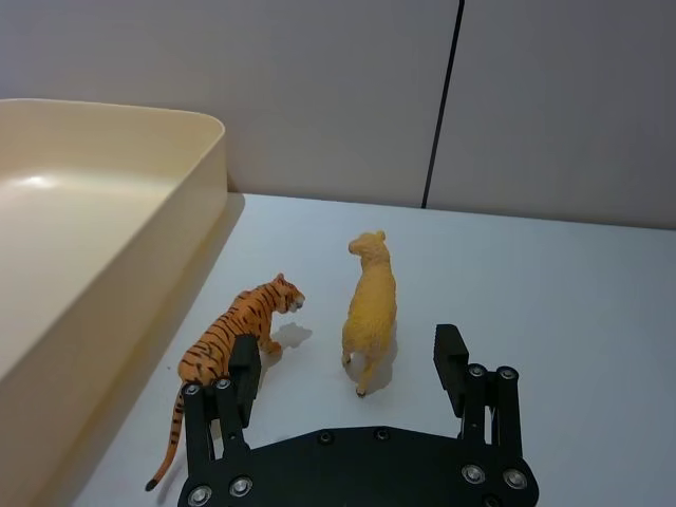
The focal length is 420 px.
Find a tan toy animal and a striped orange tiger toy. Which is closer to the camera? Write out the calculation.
Tan toy animal: pixel (372, 314), depth ≈ 22.7 cm
Striped orange tiger toy: pixel (203, 364), depth ≈ 20.0 cm
Compare the depths: 20.0 < 22.7
Closer: striped orange tiger toy
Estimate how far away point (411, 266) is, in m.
0.35
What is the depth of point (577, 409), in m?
0.25
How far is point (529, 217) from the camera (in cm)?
41.6
